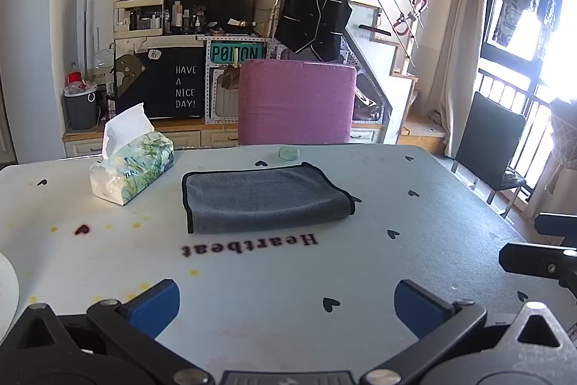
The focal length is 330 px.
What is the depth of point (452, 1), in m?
2.35
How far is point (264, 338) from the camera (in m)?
0.38
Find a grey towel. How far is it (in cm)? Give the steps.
Pixel: (274, 198)
Opposite edges: (184, 205), (344, 191)
Size in the image = √((344 − 184)² + (205 − 191)²) = 161 px
True size ≈ 29.9 cm
Depth = focal length × true size ÷ size in the image = 330 × 29.9 ÷ 161 = 61.3 cm
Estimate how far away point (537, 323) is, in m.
0.07
